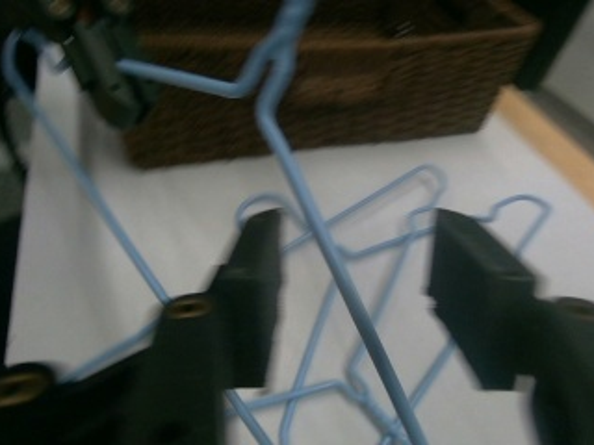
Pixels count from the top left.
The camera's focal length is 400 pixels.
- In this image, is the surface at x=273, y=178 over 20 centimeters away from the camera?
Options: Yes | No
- Yes
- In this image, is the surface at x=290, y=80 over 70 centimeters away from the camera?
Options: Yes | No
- No
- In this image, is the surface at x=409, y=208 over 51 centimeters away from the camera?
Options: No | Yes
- No
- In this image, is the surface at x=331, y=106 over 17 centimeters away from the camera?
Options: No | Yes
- Yes
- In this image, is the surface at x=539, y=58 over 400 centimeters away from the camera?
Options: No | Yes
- No
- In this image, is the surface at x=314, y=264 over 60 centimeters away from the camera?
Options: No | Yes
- No
